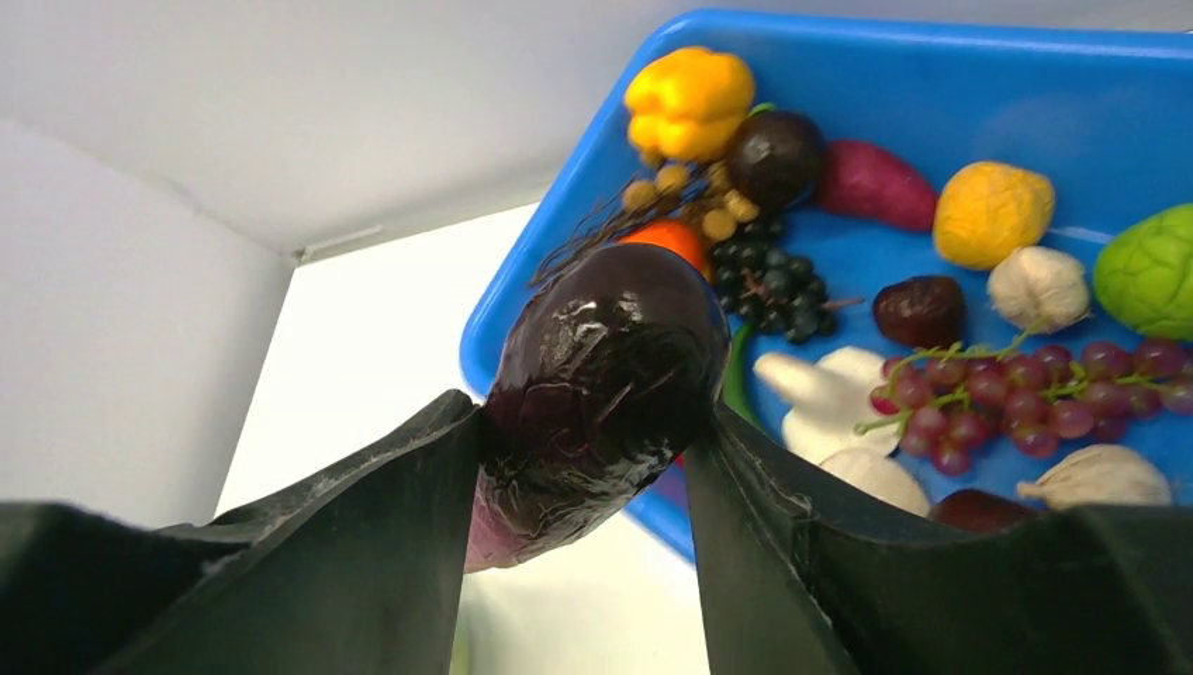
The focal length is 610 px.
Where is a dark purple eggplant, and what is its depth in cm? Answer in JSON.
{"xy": [605, 373], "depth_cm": 10.6}
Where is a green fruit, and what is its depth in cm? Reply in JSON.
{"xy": [1154, 267], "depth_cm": 27.7}
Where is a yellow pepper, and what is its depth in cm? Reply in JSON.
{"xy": [690, 99], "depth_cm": 38.0}
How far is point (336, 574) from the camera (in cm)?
6.5
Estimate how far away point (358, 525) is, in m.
0.07
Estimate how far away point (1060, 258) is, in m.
0.31
